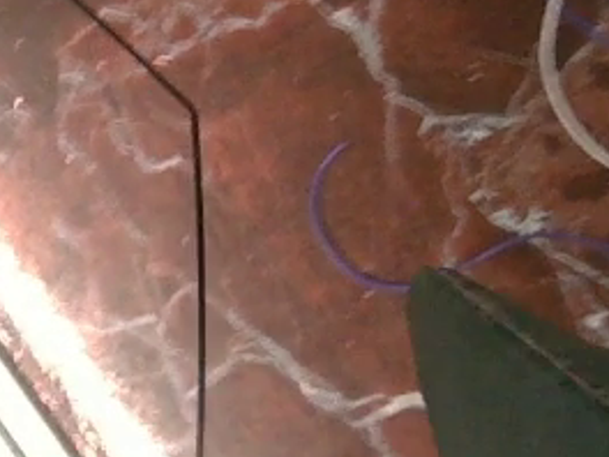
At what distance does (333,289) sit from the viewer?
0.325m

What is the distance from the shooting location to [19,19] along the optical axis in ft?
1.053

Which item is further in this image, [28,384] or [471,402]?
[28,384]

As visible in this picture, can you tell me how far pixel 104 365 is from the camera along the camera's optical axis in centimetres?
32.9

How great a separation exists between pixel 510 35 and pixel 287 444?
16.1 centimetres

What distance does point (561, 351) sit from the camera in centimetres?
10.9

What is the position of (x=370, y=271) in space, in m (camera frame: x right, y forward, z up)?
(0.022, 0.325, -0.015)

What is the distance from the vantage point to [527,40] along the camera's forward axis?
31.9cm

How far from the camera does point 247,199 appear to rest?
0.324m

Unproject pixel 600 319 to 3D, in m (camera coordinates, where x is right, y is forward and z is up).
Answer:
(0.097, 0.325, -0.030)

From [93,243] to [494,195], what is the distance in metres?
0.142

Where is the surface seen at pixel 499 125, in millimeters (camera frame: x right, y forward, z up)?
(65, 321, 35)

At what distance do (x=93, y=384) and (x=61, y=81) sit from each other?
112 mm

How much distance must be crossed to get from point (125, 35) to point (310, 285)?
0.365 feet

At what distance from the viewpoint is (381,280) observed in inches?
12.79

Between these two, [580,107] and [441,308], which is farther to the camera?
[580,107]

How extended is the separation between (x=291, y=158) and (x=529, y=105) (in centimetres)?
8.2

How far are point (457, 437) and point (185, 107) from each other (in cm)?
21.3

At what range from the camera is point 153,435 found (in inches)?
12.98

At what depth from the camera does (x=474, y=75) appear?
320 mm
